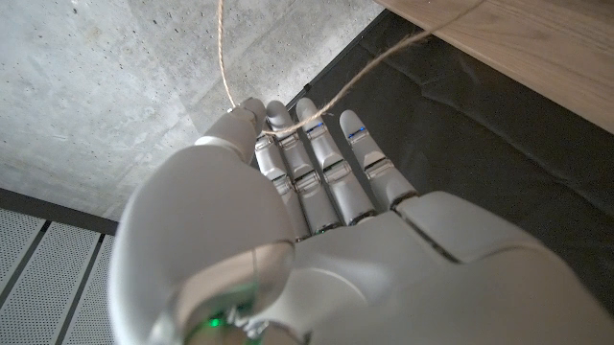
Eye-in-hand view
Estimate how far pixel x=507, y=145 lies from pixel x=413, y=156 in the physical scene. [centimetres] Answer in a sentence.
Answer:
The distance of pixel x=413, y=156 from pixel x=507, y=145 is about 13 centimetres.
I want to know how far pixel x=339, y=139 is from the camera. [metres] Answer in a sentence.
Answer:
Measured from the camera, pixel x=339, y=139 is 0.57 metres away.
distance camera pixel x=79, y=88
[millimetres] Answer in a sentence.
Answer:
Looking through the camera, pixel x=79, y=88 is about 715 millimetres away.
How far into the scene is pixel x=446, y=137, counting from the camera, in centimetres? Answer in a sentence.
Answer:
Pixel x=446, y=137 has a depth from the camera of 39 centimetres.
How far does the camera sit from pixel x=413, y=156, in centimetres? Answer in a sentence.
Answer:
Measured from the camera, pixel x=413, y=156 is 41 centimetres away.
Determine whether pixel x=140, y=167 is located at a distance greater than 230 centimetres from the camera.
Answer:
No.
